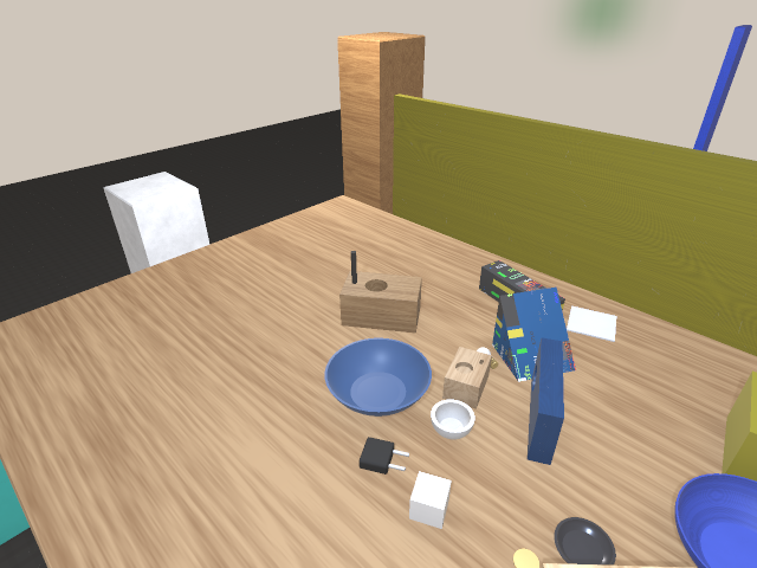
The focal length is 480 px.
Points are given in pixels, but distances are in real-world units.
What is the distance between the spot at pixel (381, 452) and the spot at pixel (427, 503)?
9 cm.
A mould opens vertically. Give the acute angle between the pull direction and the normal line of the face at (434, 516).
90°.
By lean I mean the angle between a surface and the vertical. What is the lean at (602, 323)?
90°.
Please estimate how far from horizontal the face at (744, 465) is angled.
90°.
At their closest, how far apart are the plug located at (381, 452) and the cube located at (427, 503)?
2 cm.
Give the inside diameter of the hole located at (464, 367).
2 cm.
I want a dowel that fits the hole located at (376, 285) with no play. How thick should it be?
3 cm.
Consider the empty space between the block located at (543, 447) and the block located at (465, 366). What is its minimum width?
5 cm.
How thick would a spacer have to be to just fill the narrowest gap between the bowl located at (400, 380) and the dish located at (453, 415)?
2 cm.
